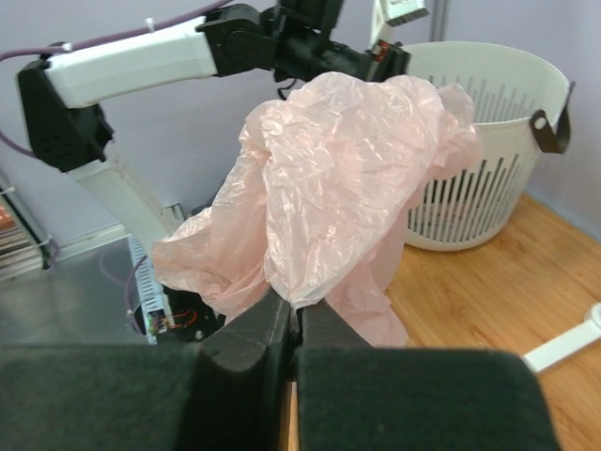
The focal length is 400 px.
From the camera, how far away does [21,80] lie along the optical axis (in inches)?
17.51

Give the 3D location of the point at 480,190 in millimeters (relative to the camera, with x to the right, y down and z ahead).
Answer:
(293, -57, 645)

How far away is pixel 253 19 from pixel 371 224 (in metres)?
0.39

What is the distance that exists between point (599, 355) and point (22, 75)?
857 mm

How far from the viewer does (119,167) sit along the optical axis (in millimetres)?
545

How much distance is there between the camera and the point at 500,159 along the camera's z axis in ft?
1.96

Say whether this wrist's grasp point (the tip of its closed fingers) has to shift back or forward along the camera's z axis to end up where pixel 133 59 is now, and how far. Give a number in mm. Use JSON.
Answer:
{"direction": "forward", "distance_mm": 297}

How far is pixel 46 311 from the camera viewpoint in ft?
2.57

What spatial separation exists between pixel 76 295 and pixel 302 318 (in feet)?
2.76

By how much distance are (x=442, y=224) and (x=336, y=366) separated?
723 millimetres

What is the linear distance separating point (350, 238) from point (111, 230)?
3.046 ft

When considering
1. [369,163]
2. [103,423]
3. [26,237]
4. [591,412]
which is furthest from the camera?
[26,237]

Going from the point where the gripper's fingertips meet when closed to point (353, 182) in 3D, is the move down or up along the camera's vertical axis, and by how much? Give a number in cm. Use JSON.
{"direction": "up", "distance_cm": 3.1}

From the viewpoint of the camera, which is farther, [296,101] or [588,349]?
[588,349]

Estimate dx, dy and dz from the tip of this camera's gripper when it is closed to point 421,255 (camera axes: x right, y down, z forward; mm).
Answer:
(241, 40, 643)

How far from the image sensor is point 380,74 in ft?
1.37

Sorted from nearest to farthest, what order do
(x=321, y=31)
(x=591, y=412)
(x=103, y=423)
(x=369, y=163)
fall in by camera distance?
(x=103, y=423) → (x=369, y=163) → (x=321, y=31) → (x=591, y=412)

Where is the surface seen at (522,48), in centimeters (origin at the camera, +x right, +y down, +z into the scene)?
(45.5, -36.3, 80.3)

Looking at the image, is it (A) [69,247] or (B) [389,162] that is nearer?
(B) [389,162]

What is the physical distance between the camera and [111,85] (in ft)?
1.51

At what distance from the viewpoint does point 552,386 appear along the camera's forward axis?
57.3 centimetres

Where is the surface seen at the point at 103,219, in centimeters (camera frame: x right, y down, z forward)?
(-44.5, -1.4, 92.6)

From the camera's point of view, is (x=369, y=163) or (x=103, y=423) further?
(x=369, y=163)

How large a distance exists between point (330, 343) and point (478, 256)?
30.47 inches

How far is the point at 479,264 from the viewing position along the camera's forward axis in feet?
2.49

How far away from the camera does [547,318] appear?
0.66 metres

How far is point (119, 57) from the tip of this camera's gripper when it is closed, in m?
0.41
